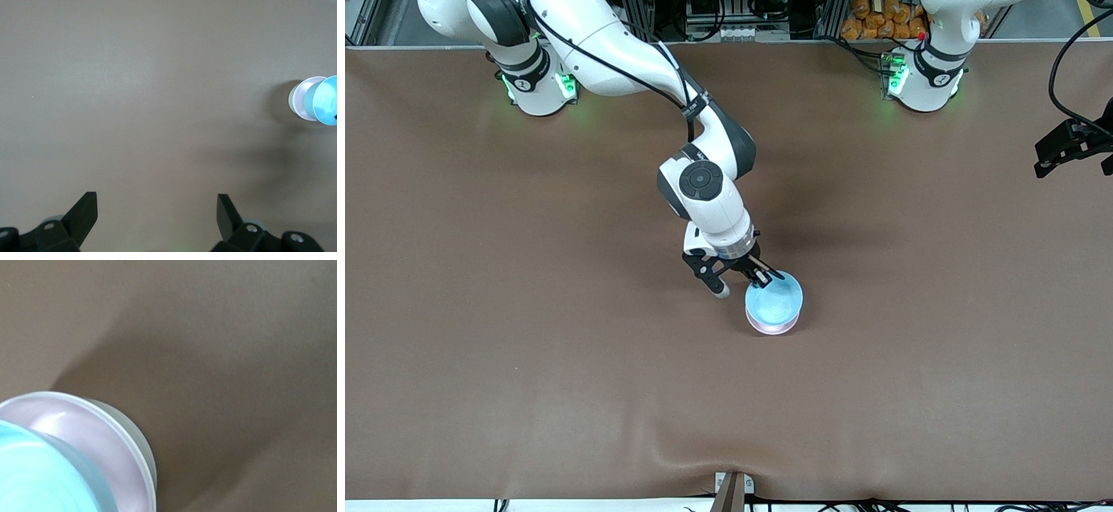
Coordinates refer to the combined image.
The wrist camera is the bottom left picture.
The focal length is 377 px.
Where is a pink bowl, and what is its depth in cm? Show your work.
Position in the image: (109, 455)
Opposite edges: (33, 392), (155, 508)
Size in pixels = sqrt((155 - 33)^2 + (508 - 392)^2) = 168 px
True size ≈ 10.3 cm
Distance = focal length * true size / size in pixels = 377 * 10.3 / 168 = 23.1 cm
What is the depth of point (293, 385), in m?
0.198
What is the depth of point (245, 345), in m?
0.202
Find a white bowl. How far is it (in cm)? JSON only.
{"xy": [136, 439], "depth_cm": 22.7}
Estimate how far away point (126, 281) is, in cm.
21.7
